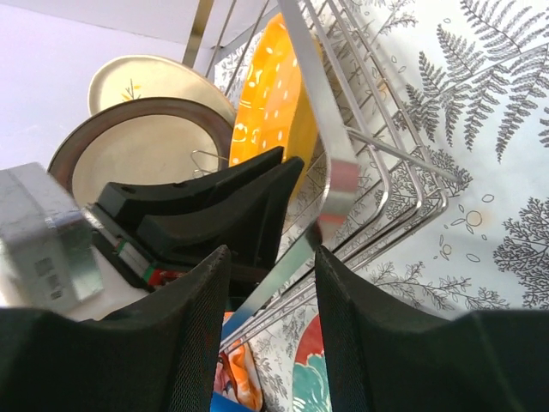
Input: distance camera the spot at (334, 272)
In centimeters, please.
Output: I'd estimate 10.8 centimeters.
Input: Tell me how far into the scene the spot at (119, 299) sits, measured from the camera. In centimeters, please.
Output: Approximately 12.8 centimeters.
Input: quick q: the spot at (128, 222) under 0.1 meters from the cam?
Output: nope
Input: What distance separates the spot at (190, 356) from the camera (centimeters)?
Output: Maybe 8.0 centimeters.
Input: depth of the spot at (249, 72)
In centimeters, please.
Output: I'd say 36.8 centimeters.
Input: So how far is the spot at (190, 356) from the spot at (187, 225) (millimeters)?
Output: Looks like 87 millimeters.
